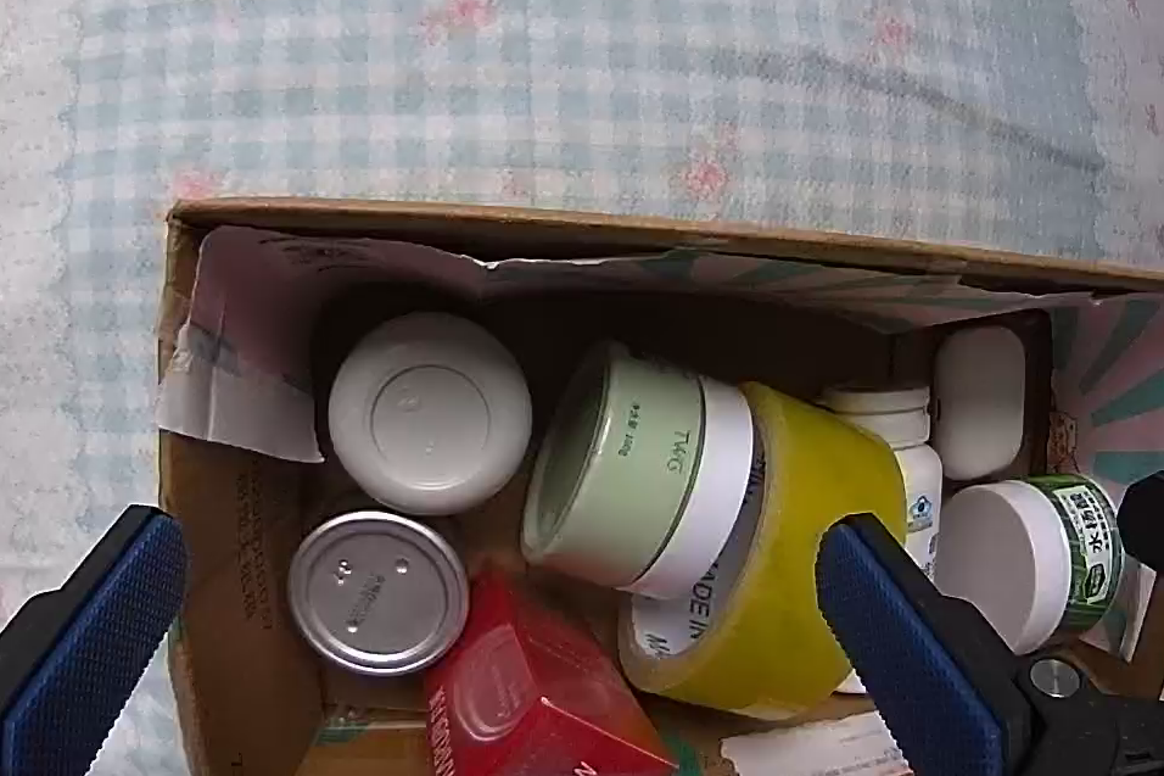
Q: To correct an aim that landed on the green tape roll when the white jar was the target, which way in the image should it move, left or right?
A: left
Q: To separate the green tape roll from the white jar by inserting the gripper between them, on which side of the white jar does it enter in the image, right or left?
A: right
